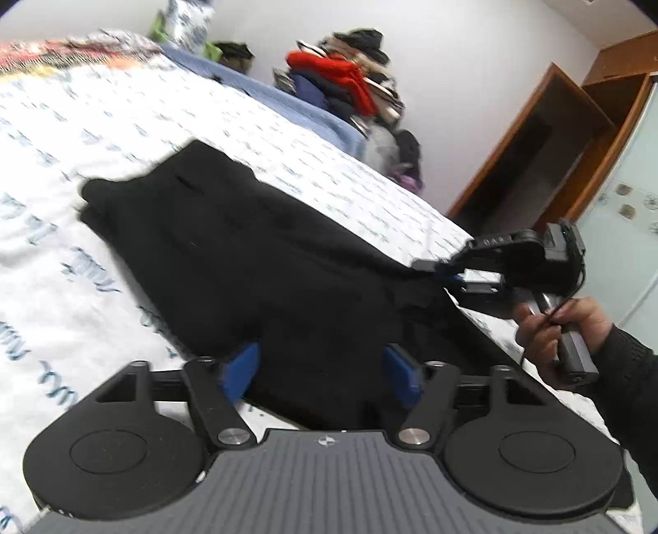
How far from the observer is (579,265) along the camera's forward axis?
21.5 centimetres

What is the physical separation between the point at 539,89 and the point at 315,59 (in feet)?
6.407

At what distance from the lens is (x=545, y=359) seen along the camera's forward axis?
211 mm

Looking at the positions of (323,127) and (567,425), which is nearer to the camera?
(567,425)

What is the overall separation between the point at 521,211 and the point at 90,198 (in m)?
4.294

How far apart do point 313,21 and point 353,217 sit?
2.818m

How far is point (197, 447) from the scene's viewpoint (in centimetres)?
5.5

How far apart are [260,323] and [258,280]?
3.6 cm

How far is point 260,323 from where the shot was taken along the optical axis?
177 millimetres

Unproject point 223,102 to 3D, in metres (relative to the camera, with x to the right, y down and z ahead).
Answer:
(-0.222, -0.382, 0.565)

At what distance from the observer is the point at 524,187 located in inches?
131.00

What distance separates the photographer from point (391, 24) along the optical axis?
1.918 meters

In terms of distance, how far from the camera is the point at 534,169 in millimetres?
3170

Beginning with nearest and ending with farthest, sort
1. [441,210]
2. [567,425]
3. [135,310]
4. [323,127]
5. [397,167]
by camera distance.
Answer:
1. [567,425]
2. [135,310]
3. [323,127]
4. [397,167]
5. [441,210]

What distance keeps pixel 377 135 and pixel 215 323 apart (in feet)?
7.132

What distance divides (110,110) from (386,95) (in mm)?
2059

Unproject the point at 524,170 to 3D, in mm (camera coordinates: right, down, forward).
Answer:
(2685, -1442, 3292)

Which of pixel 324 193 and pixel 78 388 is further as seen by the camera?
pixel 324 193

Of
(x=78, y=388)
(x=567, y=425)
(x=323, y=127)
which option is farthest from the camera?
(x=323, y=127)

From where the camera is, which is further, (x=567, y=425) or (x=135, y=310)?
(x=135, y=310)

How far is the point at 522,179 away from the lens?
3.338 m

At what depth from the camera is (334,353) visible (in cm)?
18.6

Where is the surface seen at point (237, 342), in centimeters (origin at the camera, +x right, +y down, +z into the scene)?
(-4.7, 3.5, 15.8)
